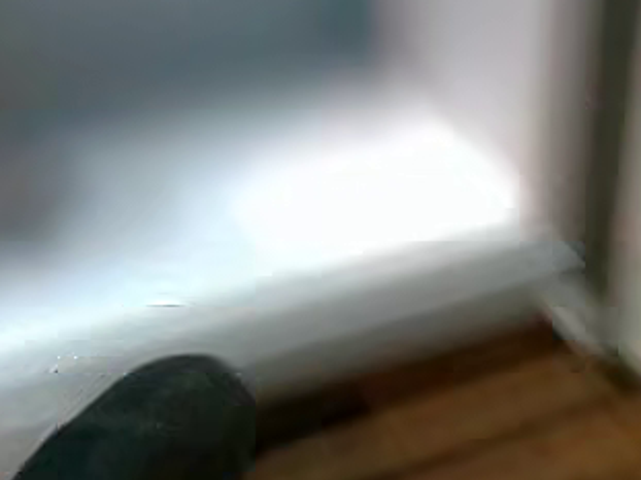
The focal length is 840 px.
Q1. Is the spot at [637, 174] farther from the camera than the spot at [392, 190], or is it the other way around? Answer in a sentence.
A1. The spot at [392, 190] is deeper.

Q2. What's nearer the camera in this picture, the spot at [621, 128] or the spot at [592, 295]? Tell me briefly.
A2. The spot at [621, 128], by the look of it.

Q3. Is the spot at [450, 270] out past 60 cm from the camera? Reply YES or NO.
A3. NO.

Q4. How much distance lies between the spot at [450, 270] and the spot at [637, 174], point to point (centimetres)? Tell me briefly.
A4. Around 7.6 cm, point to point.

